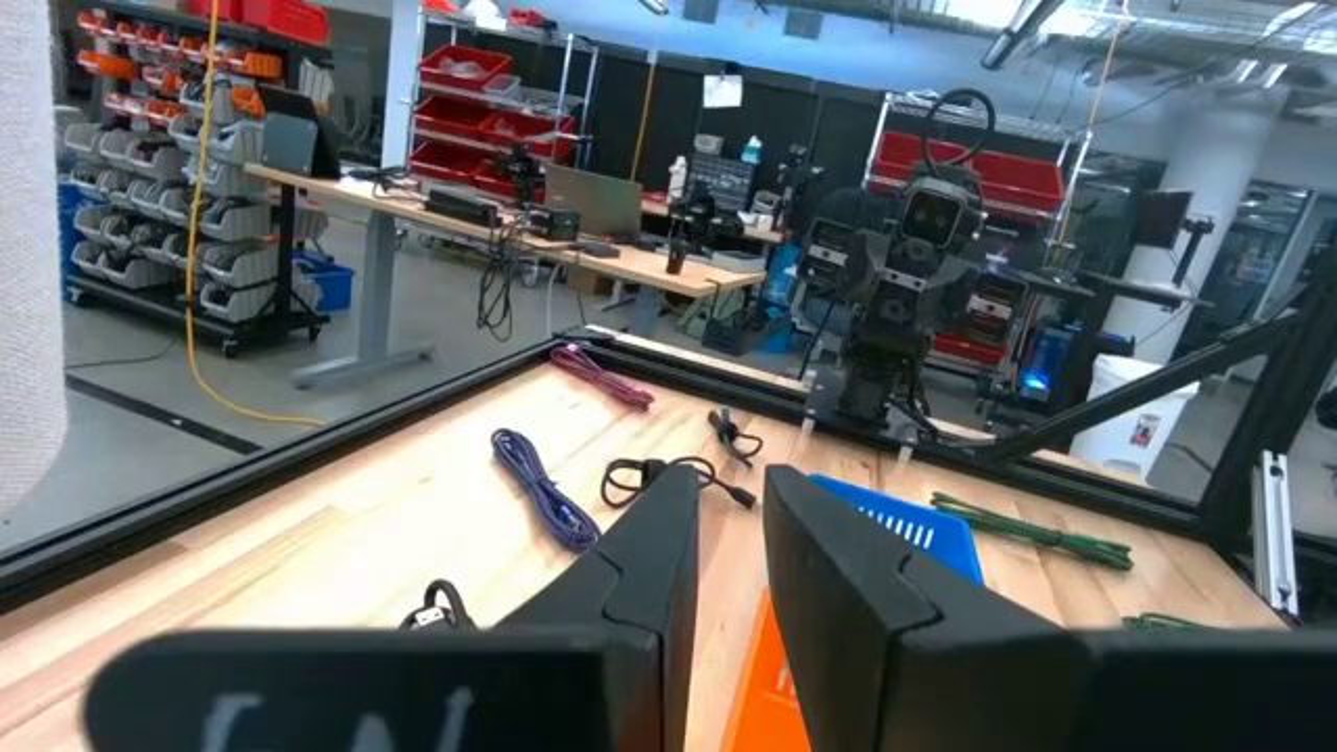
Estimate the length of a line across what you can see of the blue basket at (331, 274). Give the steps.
Actual size ≈ 24.3 cm
Edge pixels: (320, 312), (325, 262)
Size in the image = √((325 − 320)² + (312 − 262)²) = 50 px
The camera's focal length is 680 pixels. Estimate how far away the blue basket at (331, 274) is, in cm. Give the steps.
Distance = focal length × actual size / size in the image = 680 × 24.3 / 50 = 330.5 cm
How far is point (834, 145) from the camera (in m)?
4.86
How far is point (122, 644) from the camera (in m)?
0.30
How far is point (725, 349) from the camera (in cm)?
211.9
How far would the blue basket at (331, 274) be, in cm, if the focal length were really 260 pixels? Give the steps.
Distance = focal length × actual size / size in the image = 260 × 24.3 / 50 = 126.4 cm
